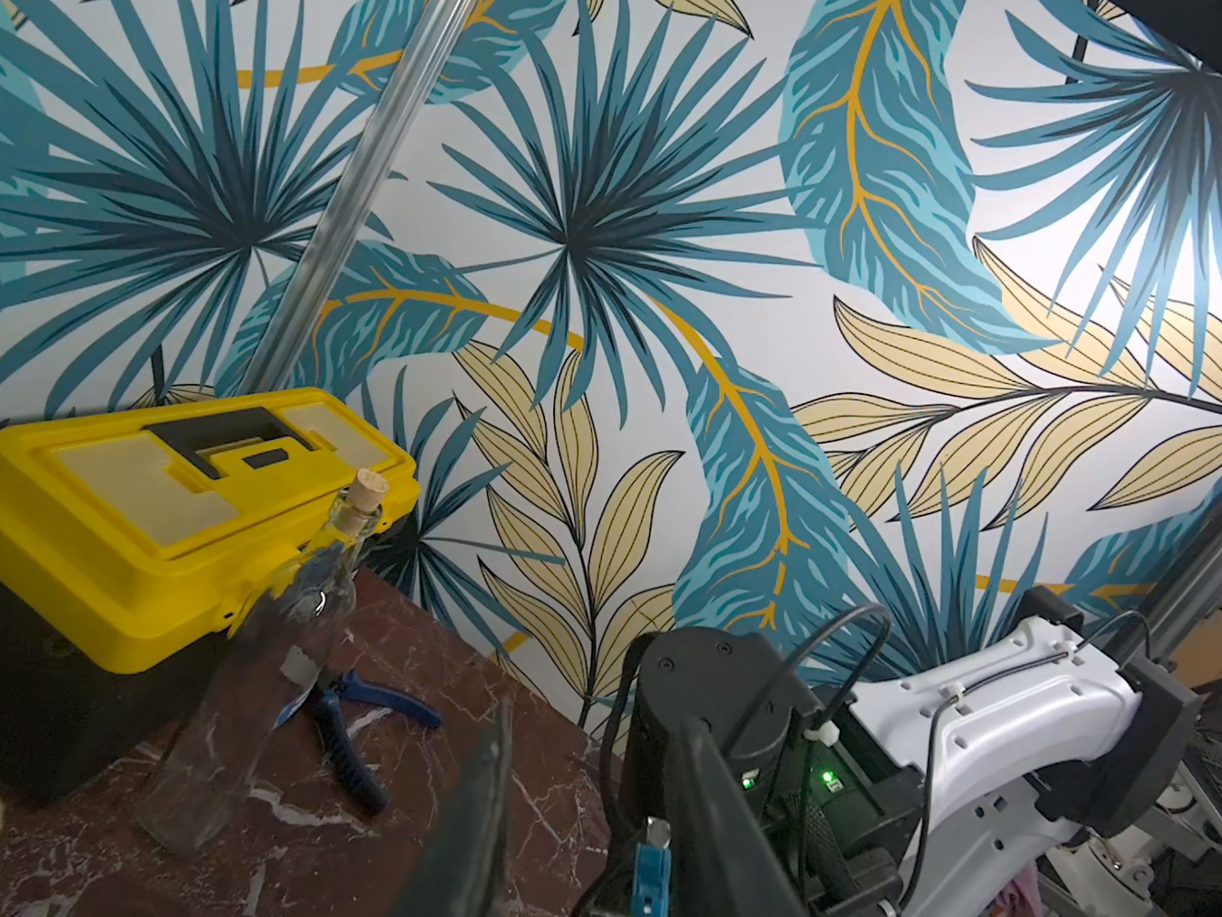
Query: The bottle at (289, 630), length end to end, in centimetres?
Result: Approximately 28.6 cm.
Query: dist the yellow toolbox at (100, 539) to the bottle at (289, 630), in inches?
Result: Approximately 4.6 in.
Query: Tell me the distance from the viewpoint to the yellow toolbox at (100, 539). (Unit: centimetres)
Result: The camera is 35.4 cm from the yellow toolbox at (100, 539).
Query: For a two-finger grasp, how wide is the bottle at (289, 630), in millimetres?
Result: Somewhere near 58 mm.
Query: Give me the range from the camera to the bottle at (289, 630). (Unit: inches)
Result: About 15.0 in.
